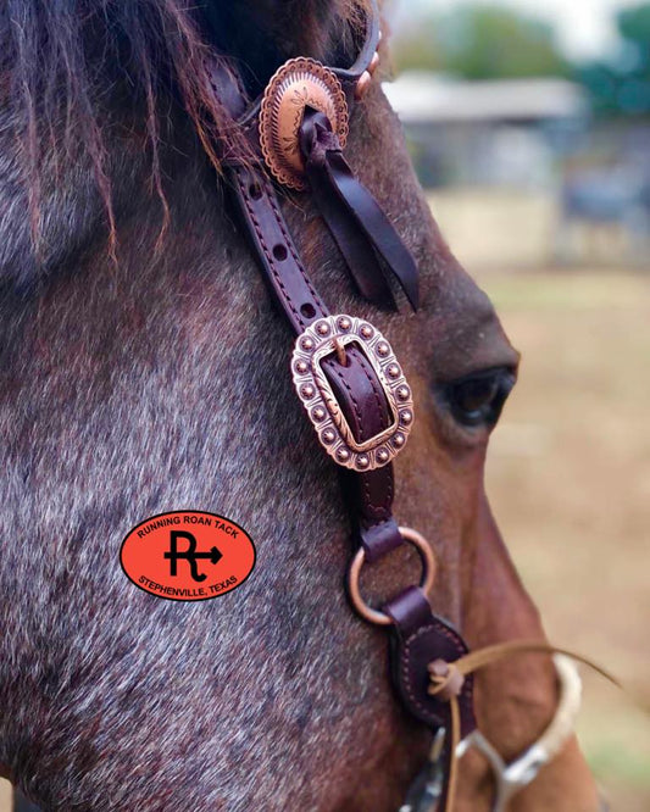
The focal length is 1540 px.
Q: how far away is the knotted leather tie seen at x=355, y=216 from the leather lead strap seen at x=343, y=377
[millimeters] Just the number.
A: 62
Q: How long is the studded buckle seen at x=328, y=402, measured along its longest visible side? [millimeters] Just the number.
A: 59
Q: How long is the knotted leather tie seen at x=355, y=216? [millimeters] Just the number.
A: 85
